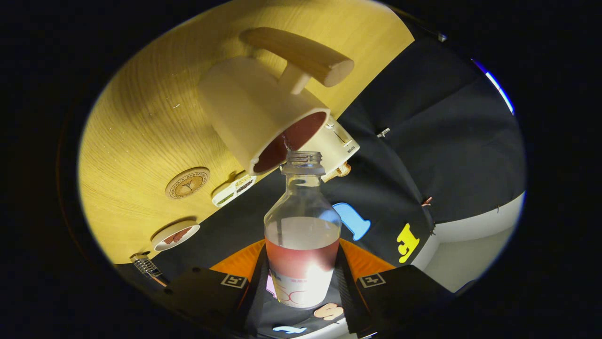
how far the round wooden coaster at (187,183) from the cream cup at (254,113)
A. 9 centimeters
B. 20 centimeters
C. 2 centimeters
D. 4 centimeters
B. 20 centimeters
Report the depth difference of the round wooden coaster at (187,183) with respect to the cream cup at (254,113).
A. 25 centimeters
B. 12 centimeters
B. 12 centimeters
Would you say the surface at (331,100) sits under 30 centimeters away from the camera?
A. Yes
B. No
B. No
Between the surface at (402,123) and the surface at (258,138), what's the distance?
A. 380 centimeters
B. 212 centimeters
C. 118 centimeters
C. 118 centimeters
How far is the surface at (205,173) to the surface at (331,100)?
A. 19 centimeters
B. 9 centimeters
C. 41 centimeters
C. 41 centimeters
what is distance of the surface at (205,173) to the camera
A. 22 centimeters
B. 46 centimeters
A. 22 centimeters
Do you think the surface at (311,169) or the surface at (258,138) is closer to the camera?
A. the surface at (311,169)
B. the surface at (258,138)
B. the surface at (258,138)
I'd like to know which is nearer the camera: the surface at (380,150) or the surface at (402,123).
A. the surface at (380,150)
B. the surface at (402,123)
B. the surface at (402,123)
